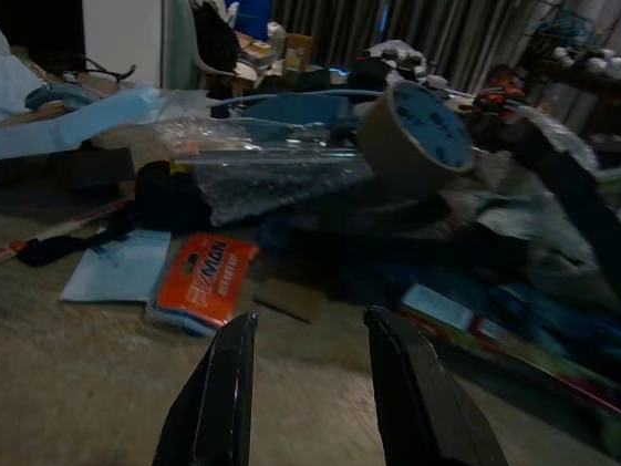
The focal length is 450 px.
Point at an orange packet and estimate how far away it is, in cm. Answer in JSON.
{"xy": [205, 280], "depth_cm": 26.5}
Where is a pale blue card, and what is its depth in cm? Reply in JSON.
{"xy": [121, 267], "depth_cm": 27.2}
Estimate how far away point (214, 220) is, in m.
0.307
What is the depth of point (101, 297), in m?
0.246
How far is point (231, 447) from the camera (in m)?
0.067
